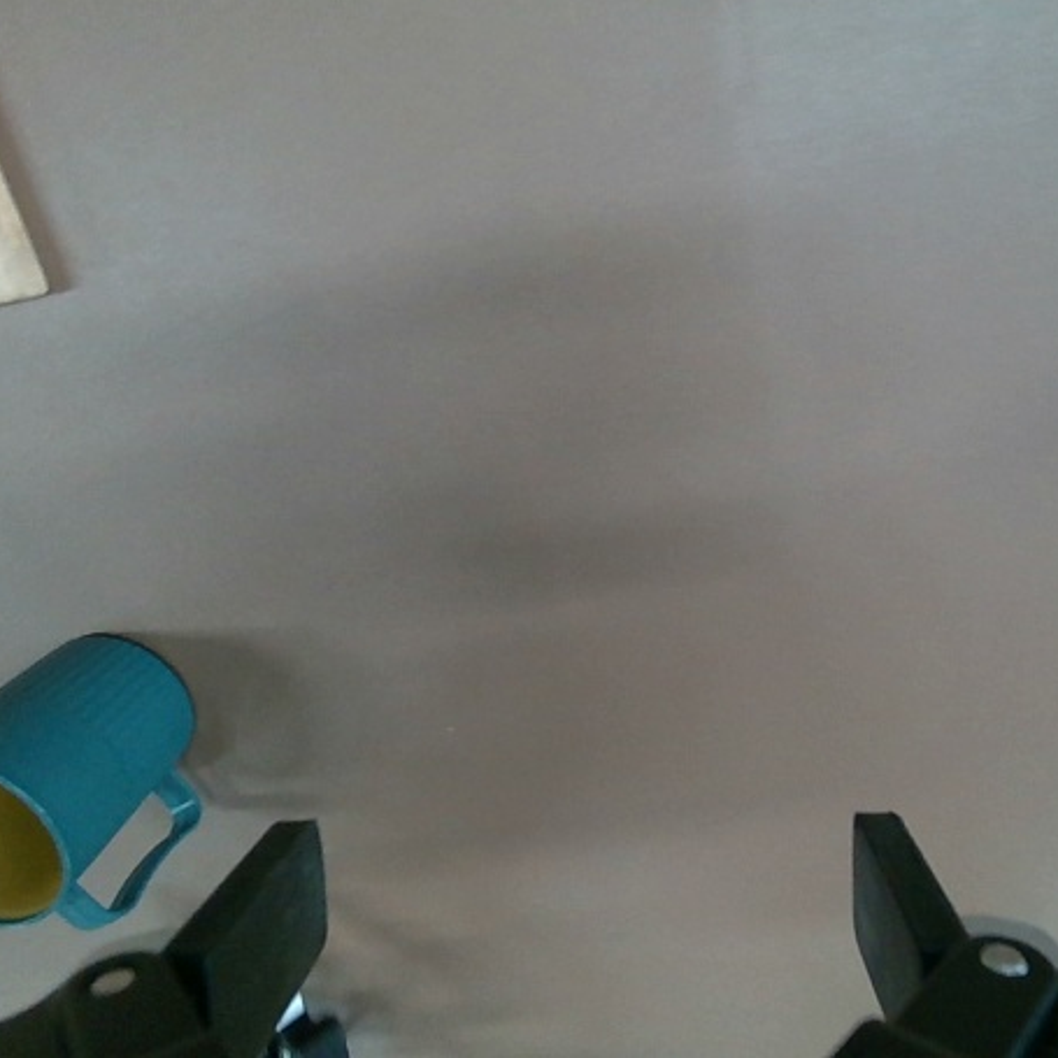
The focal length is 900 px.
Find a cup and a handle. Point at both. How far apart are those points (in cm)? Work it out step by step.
Cup: at (26, 842), depth ≈ 38.2 cm
Handle: at (73, 908), depth ≈ 37.8 cm
Gap across the image ≈ 3.4 cm
Depth gap = 38.2 - 37.8 = 0.4 cm
Total distance = sqrt(gap across the image^2 + depth gap^2) = sqrt(3.4^2 + 0.4^2) = 3.4 cm
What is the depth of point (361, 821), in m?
0.45
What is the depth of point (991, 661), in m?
0.39
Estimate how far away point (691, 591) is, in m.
0.39
